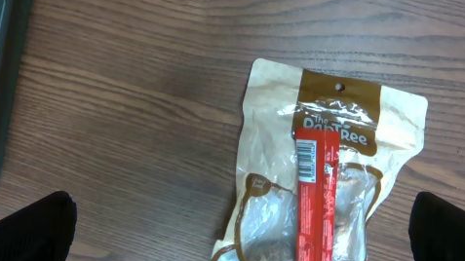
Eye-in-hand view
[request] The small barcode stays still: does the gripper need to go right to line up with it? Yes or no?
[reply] yes
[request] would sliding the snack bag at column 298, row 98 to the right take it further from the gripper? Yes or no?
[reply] yes
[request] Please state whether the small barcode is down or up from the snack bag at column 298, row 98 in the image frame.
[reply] down
